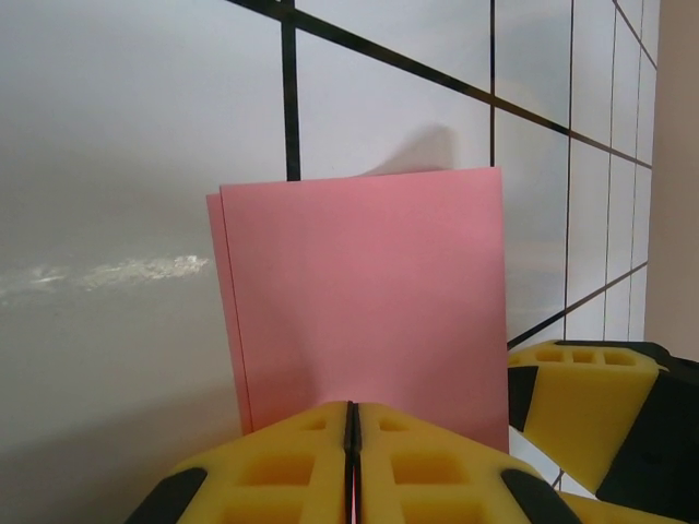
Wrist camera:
[INFO] closer to viewer the spot at pixel column 285, row 463 vs the spot at pixel column 304, row 215: the spot at pixel column 285, row 463
[INFO] Euclidean distance the spot at pixel column 368, row 322 to the spot at pixel column 206, row 320: 4.6 centimetres
[INFO] more remote of the spot at pixel column 181, row 31 and the spot at pixel column 368, row 322: the spot at pixel column 368, row 322
